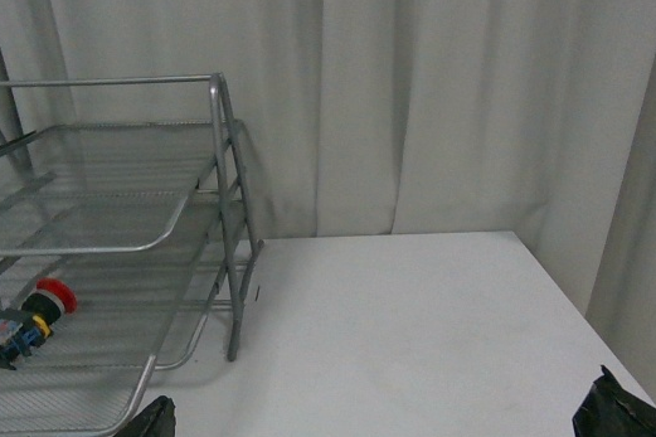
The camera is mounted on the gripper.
From the end effector fingertips to the rack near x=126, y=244 it is 336 mm.
